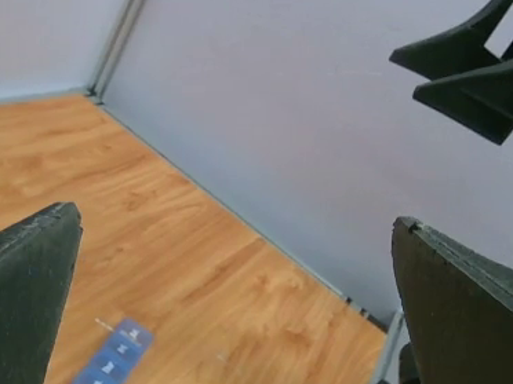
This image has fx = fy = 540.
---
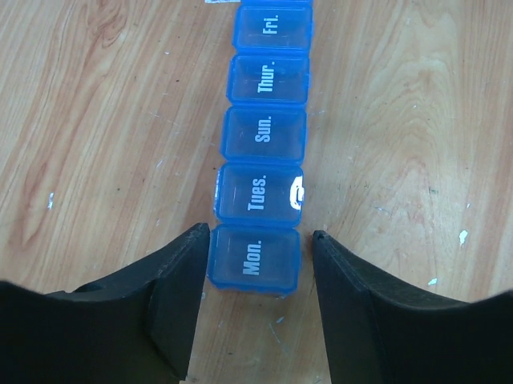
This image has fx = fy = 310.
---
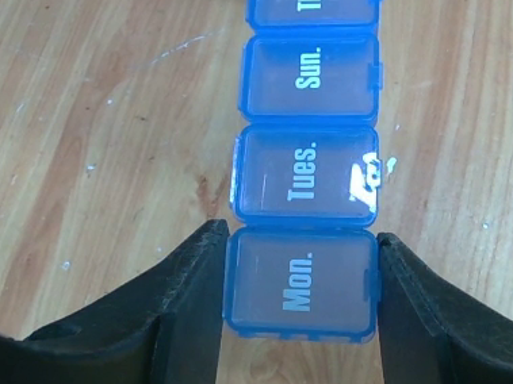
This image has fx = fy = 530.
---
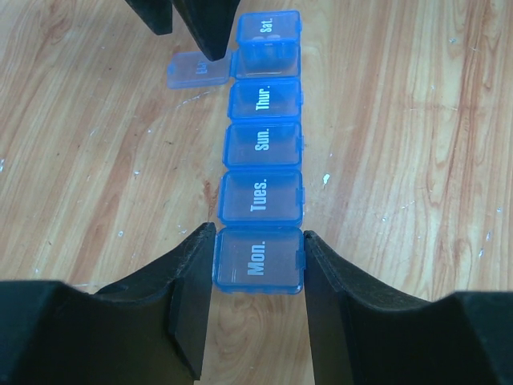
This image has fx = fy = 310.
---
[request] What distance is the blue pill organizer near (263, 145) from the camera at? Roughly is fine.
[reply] 6 inches from the camera.
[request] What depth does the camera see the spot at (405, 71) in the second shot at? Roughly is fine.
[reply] Estimated at 7 inches.
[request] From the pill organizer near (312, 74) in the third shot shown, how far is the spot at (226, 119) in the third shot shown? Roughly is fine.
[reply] Roughly 3 inches.
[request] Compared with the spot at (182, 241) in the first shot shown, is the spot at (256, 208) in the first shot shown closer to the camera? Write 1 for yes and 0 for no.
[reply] 0
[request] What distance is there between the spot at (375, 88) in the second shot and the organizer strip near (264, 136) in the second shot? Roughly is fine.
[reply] Straight line: 3 inches.
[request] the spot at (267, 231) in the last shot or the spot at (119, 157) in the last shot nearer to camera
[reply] The spot at (267, 231) in the last shot is closer.
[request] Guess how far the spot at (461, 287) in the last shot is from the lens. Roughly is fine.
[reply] About 7 inches from the camera.
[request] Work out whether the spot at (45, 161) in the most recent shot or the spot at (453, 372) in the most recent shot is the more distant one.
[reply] That would be the spot at (45, 161) in the most recent shot.
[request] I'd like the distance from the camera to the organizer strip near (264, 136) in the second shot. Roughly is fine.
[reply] The depth is 6 inches.
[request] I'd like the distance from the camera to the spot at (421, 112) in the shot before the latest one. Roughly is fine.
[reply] Maybe 8 inches.
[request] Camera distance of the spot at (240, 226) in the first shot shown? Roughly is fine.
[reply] 37 inches or so.
